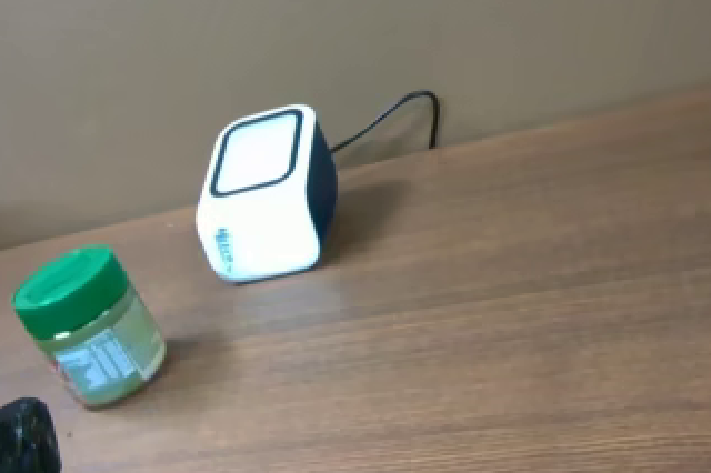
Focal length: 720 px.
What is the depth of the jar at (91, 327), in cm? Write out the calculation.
True span ≈ 10.0 cm
Opposite edges: (51, 260), (131, 394)
Span in pixels = √((131 - 51)² + (394 - 260)²) = 156 px
Distance from the camera = focal length · true span / span in pixels = 720 · 10.0 / 156 = 46.2 cm
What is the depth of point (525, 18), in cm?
59.0
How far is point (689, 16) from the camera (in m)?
0.570
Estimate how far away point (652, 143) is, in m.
0.534
